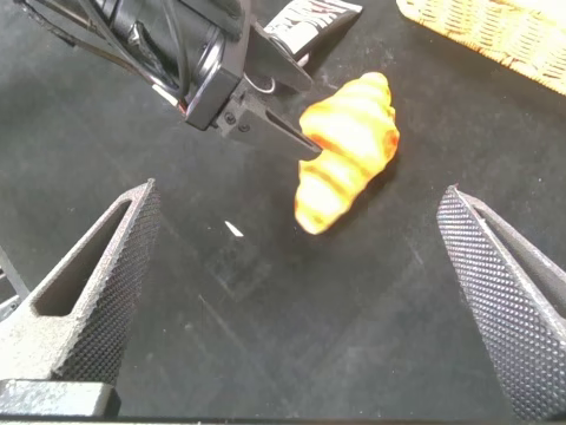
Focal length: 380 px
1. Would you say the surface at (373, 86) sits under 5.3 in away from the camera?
no
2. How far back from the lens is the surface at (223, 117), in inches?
~9.4 in
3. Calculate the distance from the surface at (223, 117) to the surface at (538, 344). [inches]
~7.9 in
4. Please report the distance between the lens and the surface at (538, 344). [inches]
~3.2 in
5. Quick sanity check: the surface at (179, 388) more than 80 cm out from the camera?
no
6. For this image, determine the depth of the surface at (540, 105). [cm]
~32.5 cm
